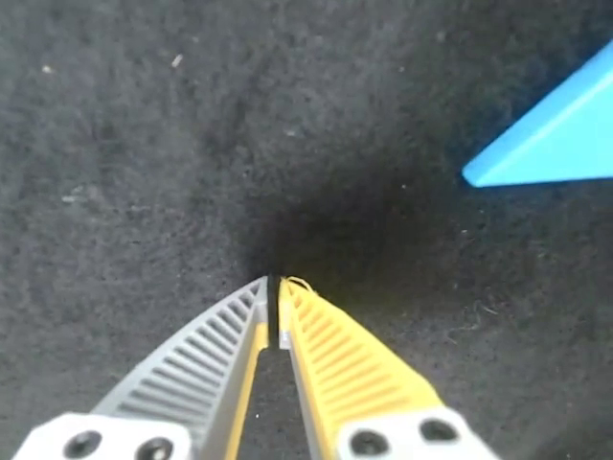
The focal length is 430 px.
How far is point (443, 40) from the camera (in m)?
0.08
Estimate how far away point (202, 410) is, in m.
0.08
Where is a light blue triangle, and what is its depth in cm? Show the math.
Position in the image: (556, 134)
Edge pixels: (535, 105), (597, 178)
Apparent size = √((597 - 535)² + (178 - 105)²) = 96 px
Actual size ≈ 2.0 cm
Depth = focal length · actual size / apparent size = 430 · 2.0 / 96 = 9.0 cm
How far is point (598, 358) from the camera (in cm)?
13.6
